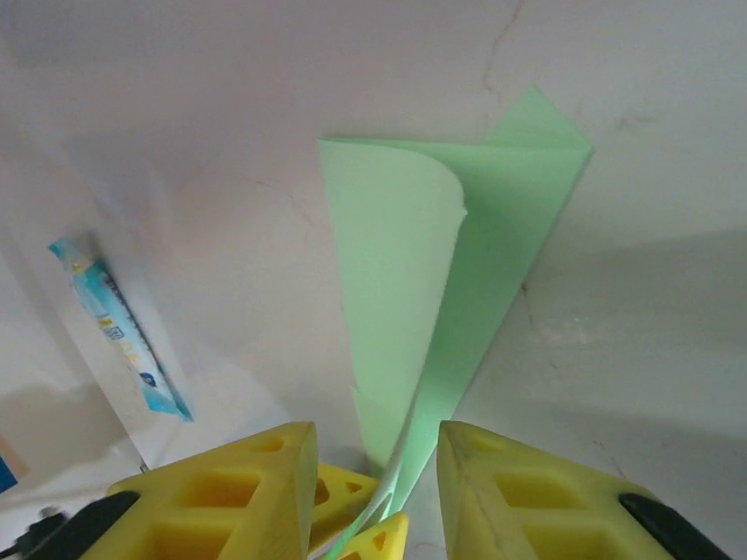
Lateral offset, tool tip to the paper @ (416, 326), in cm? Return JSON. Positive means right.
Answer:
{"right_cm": 1.3}
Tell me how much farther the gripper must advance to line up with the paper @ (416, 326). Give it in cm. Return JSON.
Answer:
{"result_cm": 5.9}
